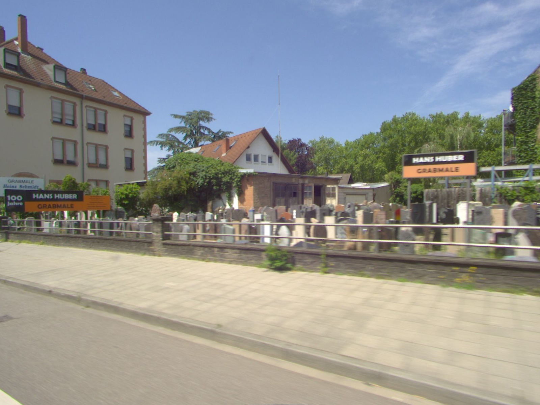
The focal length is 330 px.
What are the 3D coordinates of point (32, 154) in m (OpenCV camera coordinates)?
(-19.31, -3.78, 27.79)

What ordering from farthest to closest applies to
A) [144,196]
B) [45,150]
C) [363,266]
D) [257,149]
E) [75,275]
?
1. [257,149]
2. [45,150]
3. [144,196]
4. [75,275]
5. [363,266]

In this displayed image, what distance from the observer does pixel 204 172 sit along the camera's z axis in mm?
22877

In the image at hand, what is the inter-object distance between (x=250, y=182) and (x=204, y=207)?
3.98 m

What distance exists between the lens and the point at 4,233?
14903mm

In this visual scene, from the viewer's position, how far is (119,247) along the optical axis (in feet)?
33.6

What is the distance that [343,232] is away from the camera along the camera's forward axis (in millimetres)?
9361

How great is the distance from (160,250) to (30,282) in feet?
9.93

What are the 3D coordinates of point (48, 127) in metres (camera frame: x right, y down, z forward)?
(-18.77, -6.14, 28.87)

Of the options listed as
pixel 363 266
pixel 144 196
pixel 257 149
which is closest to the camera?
pixel 363 266

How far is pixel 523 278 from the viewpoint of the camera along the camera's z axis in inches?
183

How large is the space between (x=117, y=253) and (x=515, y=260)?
982 centimetres

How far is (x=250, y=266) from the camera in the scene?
741cm

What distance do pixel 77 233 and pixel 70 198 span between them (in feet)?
22.5

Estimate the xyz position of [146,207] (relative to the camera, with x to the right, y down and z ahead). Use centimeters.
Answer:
(-838, 32, 2279)

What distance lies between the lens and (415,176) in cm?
1255

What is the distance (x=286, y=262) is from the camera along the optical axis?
6.89m

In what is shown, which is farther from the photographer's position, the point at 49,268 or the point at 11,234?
the point at 11,234

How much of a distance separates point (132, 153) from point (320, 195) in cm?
2091

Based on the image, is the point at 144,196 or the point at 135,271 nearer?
the point at 135,271

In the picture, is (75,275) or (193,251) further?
(193,251)

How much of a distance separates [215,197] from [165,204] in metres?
3.84

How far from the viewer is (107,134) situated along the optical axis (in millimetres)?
33375
